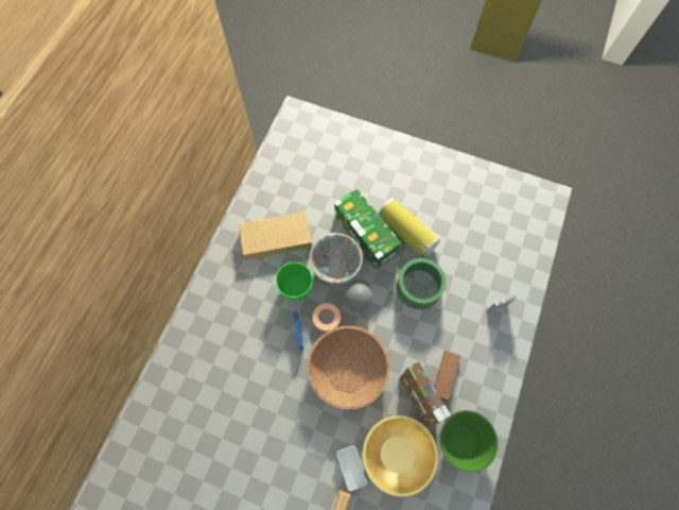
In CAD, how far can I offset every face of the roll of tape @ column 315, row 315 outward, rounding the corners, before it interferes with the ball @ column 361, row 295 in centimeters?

1.7 cm

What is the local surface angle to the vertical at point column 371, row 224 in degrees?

90°

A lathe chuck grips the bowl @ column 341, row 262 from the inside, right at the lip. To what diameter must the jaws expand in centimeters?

9.8 cm

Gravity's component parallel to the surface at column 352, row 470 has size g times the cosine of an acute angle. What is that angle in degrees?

90°

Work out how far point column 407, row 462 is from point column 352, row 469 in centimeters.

10.0 cm

